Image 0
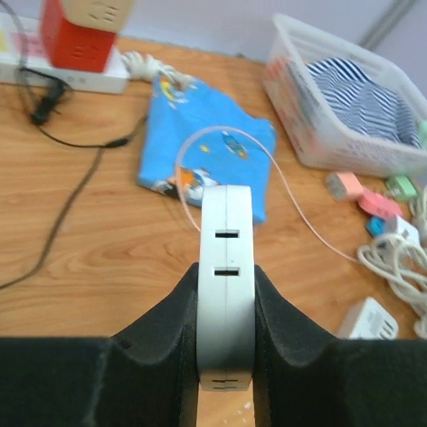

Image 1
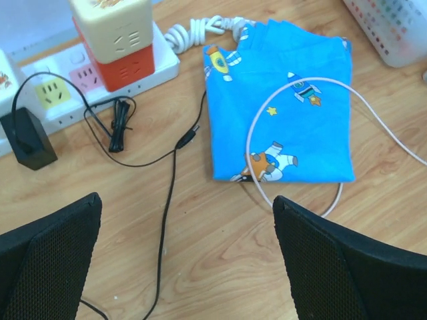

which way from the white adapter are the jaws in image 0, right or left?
left
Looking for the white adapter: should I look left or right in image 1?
left
